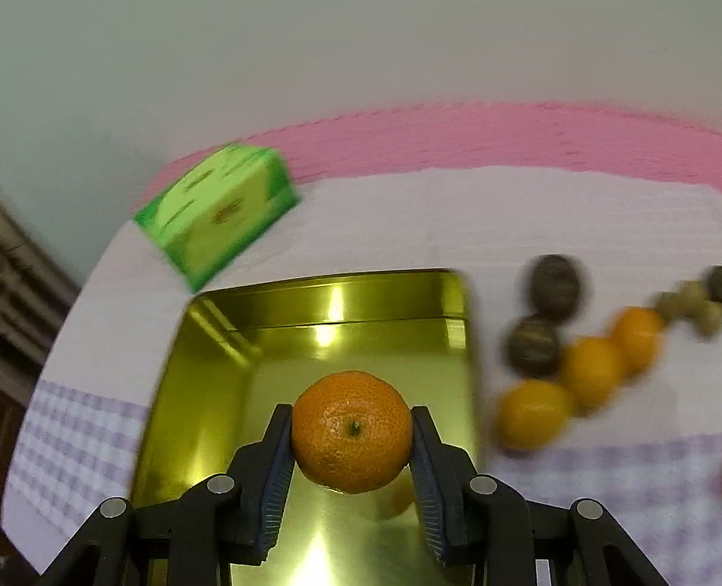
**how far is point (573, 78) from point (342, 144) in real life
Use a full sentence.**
The segment joining point (342, 144) and point (573, 78) has a length of 11.4 inches.

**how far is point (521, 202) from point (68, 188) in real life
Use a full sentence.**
The segment joining point (68, 188) and point (521, 202) has a length of 32.1 inches.

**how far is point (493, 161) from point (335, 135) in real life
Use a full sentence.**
The segment joining point (335, 135) and point (493, 161) has a length of 7.4 inches.

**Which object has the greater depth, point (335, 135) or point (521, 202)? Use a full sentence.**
Comparing point (521, 202) and point (335, 135), the more distant object is point (335, 135).

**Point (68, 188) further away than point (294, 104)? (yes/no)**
Yes

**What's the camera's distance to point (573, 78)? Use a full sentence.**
Point (573, 78) sits 12.8 inches from the camera.

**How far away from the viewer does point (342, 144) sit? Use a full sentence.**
The picture puts point (342, 144) at a depth of 15.0 inches.

